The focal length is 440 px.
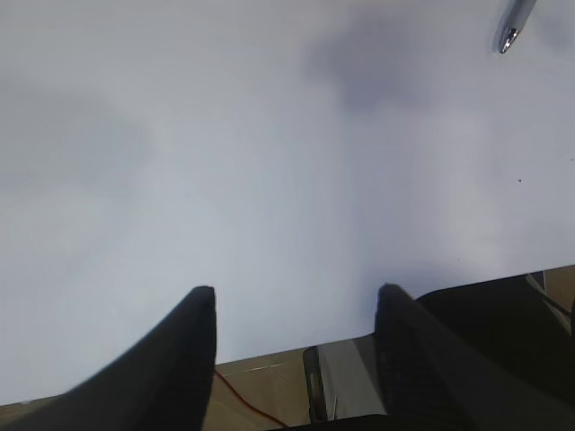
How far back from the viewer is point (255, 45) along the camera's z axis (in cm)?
30.3

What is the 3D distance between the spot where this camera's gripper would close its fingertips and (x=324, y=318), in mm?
217

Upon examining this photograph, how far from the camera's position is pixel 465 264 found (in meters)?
0.328

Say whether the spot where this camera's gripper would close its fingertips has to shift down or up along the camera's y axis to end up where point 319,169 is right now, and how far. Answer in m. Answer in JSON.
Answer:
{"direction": "up", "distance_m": 0.054}

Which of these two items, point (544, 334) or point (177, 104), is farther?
point (544, 334)

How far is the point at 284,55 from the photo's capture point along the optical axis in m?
0.305

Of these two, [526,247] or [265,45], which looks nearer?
[265,45]

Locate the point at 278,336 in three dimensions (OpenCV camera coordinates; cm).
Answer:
(-0.6, 10.1, 32.9)

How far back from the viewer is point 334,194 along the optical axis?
1.042 ft

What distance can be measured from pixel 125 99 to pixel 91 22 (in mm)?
54

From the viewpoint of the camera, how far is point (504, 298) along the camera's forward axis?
43.3 centimetres

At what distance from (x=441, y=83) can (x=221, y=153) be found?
162 mm

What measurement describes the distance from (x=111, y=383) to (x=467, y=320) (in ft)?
1.160

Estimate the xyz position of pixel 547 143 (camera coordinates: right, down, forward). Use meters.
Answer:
(0.186, -0.041, 0.320)

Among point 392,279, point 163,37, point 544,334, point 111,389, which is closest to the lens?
point 111,389

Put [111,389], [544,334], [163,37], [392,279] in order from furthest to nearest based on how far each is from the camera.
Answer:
[544,334] → [392,279] → [163,37] → [111,389]

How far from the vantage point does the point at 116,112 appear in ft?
1.002

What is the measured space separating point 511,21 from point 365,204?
15.9 cm

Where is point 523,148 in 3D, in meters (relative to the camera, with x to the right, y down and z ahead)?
(0.169, -0.037, 0.320)

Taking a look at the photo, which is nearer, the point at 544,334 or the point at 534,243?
the point at 534,243

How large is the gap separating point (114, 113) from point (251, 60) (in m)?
0.101

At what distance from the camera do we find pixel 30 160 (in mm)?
307

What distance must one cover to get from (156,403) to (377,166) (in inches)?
10.41

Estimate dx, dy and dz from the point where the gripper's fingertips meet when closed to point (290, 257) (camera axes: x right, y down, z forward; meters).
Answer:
(0.000, 0.010, 0.202)

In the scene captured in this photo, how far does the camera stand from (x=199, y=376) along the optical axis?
10.3 centimetres

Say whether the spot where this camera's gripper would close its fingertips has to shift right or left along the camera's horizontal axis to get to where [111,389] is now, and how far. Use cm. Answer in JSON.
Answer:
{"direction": "left", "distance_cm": 3.1}

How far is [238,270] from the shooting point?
32.2 cm
